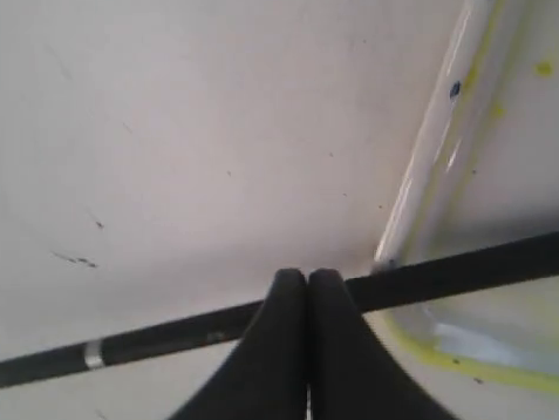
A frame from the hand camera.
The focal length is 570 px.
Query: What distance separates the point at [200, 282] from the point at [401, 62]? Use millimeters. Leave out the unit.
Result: 99
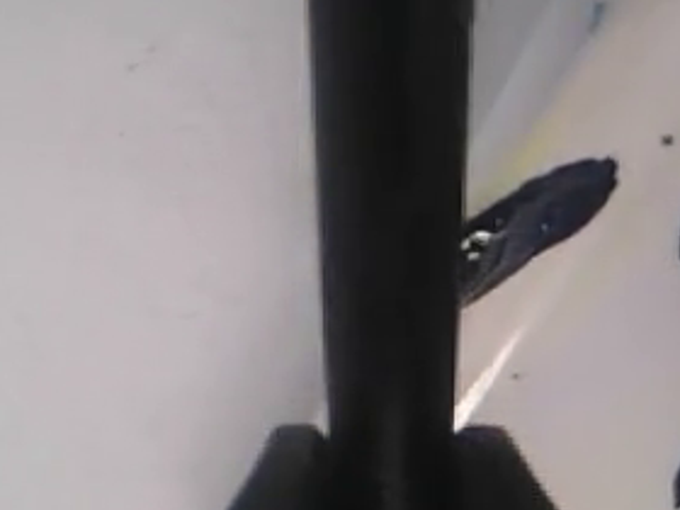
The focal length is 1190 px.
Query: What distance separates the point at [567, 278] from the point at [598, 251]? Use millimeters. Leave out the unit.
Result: 6
